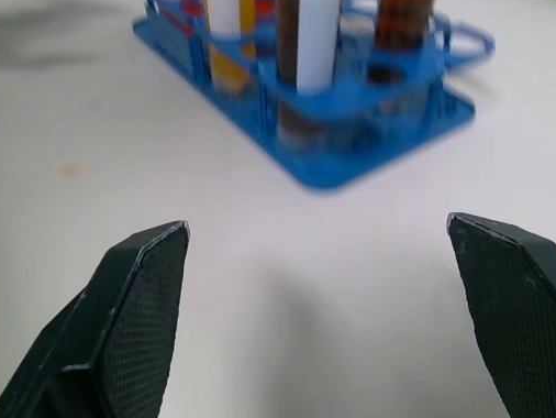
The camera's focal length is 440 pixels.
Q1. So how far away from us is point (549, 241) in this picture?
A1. Looks like 3.0 in.

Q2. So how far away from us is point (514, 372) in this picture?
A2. Looks like 2.9 in.

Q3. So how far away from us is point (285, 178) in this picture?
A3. Looks like 8.8 in.

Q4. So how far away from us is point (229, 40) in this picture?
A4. Looks like 9.5 in.

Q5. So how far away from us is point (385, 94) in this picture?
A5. Looks like 8.1 in.

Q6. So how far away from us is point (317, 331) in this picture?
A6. Looks like 6.2 in.

